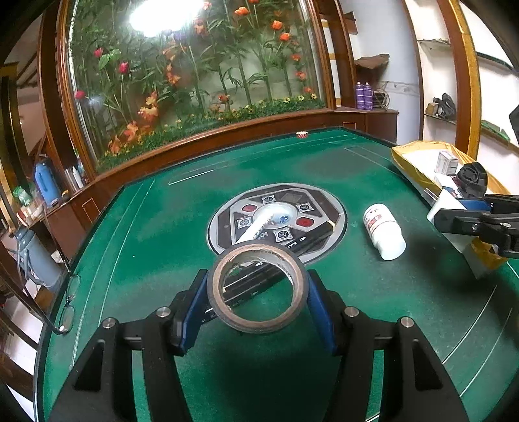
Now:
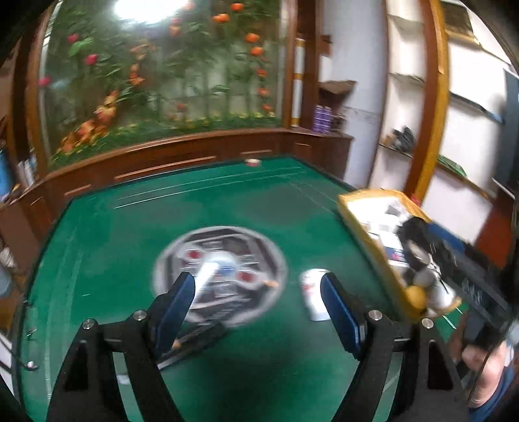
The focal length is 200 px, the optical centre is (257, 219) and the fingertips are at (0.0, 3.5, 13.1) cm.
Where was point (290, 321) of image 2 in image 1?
[353, 260]
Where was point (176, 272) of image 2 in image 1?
[231, 224]
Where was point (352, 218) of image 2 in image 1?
[407, 165]
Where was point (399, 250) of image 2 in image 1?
[457, 189]
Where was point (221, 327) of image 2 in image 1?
[276, 268]
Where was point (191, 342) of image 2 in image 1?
[242, 287]
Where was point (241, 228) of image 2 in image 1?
[296, 183]
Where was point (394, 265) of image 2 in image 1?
[454, 200]
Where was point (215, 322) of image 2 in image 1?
[270, 265]
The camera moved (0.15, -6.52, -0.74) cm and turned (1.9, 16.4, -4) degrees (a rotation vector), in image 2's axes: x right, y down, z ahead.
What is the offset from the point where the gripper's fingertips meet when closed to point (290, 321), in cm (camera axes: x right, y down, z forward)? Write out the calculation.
In image 1: (353, 260)
Lens distortion: too large to triangulate
Estimated depth: about 21.2 cm
Right of the camera: about 3.8 cm
Down from the camera: about 12.0 cm
Offset = (right, down, depth) - fingertips = (3.8, 12.0, 21.2) - (0.0, 3.5, 13.1) = (3.8, 8.5, 8.1) cm
Between the fingers? no
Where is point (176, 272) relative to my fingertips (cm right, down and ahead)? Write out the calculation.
In image 1: (231, 224)
Lens distortion: too large to triangulate
Estimated depth: about 26.2 cm
Right of the camera: about -11.6 cm
Down from the camera: about 7.6 cm
Offset = (right, down, depth) - fingertips = (-11.6, 7.6, 26.2) - (0.0, 3.5, 13.1) = (-11.6, 4.1, 13.1) cm
Between the fingers? no
